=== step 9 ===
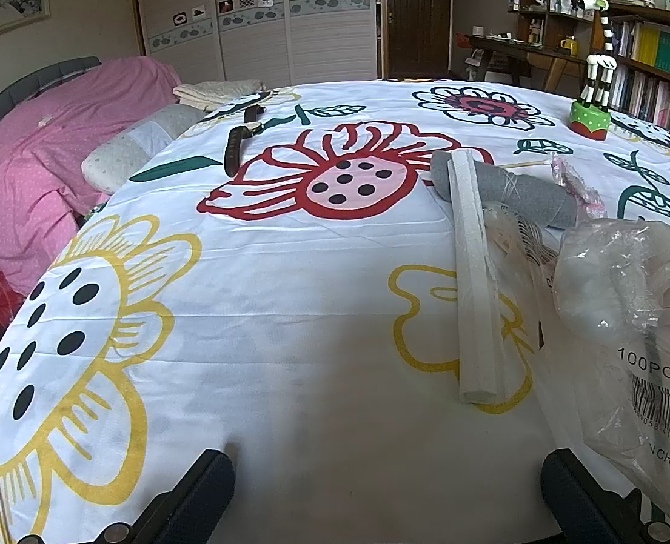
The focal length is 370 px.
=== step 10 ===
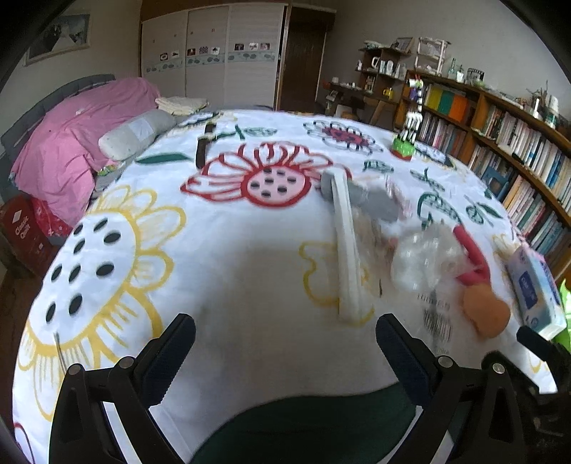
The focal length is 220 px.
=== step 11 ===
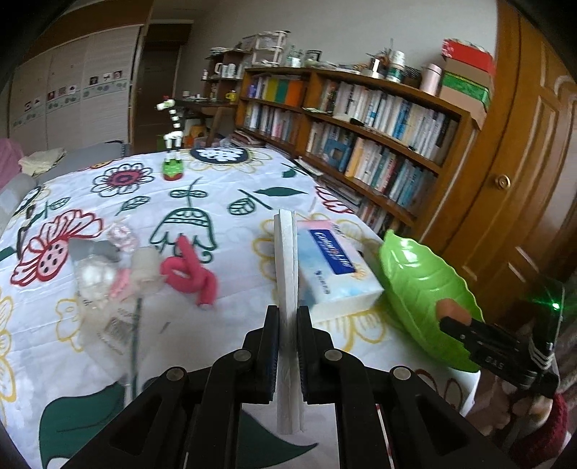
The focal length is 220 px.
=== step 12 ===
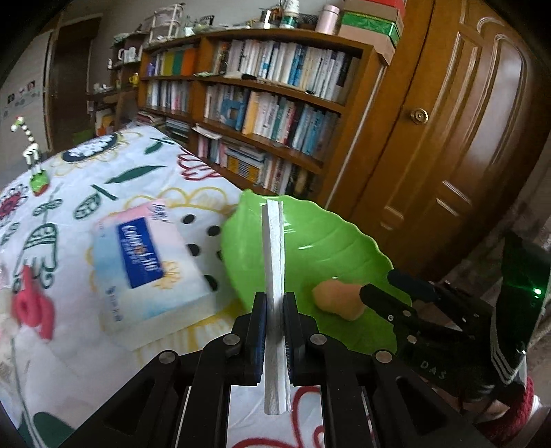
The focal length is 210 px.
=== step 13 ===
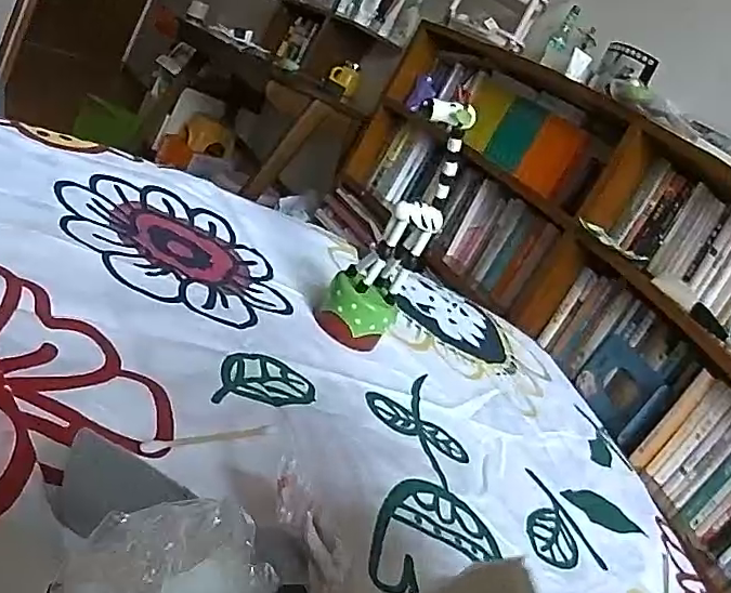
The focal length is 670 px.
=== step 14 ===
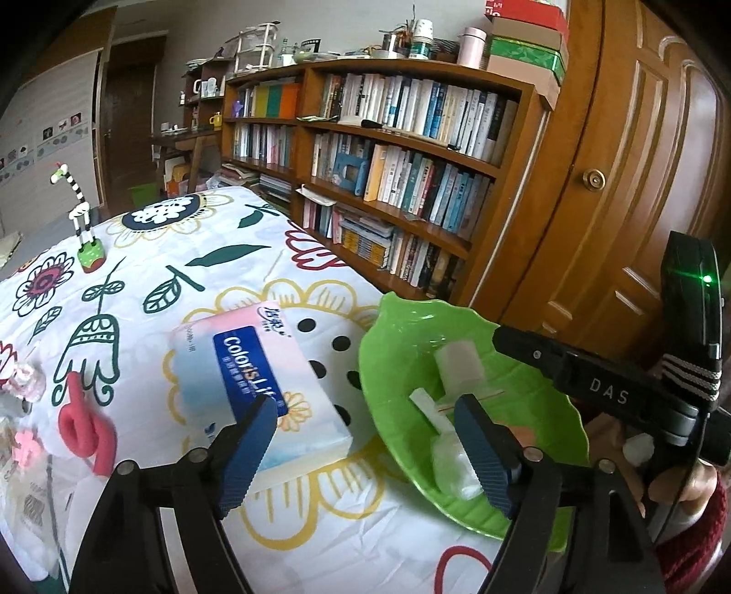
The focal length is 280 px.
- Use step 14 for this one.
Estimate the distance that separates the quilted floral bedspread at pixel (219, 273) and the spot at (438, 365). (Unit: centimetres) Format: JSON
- {"result_cm": 25.5}
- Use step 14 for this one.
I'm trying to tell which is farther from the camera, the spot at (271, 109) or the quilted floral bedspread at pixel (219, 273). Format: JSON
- {"result": "spot at (271, 109)"}
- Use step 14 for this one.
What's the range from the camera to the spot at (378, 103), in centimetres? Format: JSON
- {"result_cm": 74.1}
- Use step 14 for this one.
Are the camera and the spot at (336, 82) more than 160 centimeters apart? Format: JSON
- {"result": false}
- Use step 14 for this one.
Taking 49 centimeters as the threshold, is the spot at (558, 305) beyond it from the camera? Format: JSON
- {"result": true}
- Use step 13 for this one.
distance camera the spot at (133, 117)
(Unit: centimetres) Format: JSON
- {"result_cm": 288.4}
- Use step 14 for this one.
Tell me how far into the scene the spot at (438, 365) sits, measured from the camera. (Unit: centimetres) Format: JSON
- {"result_cm": 23.2}
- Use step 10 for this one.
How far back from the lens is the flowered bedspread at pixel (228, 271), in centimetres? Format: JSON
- {"result_cm": 15.6}
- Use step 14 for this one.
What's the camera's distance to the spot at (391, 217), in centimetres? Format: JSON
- {"result_cm": 85.1}
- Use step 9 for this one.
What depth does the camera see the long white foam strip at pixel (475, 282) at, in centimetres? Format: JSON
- {"result_cm": 15.0}
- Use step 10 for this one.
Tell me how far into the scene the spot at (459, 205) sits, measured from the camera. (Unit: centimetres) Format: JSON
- {"result_cm": 27.4}
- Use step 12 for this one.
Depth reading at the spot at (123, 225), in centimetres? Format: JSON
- {"result_cm": 15.6}
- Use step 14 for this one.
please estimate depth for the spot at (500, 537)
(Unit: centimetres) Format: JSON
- {"result_cm": 12.9}
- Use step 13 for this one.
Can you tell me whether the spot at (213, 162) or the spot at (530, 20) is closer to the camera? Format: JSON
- {"result": "spot at (530, 20)"}
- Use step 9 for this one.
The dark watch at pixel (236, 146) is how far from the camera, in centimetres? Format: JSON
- {"result_cm": 29.0}
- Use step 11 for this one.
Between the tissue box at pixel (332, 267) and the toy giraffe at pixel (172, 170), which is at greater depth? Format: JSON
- {"result": "toy giraffe"}
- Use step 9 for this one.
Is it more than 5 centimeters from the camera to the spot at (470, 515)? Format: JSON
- {"result": true}
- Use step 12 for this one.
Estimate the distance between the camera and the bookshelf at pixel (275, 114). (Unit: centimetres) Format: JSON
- {"result_cm": 79.3}
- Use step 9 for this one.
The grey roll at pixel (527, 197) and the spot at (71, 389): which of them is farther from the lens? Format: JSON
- {"result": "grey roll at pixel (527, 197)"}
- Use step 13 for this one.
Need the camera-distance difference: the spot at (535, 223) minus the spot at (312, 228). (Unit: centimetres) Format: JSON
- {"result_cm": 88.4}
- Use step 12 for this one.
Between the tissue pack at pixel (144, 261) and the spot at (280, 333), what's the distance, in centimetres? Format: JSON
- {"result_cm": 11.5}
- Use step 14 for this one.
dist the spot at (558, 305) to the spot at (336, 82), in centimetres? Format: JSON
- {"result_cm": 115.1}
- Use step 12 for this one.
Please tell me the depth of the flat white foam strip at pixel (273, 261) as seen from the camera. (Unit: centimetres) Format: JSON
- {"result_cm": 12.6}
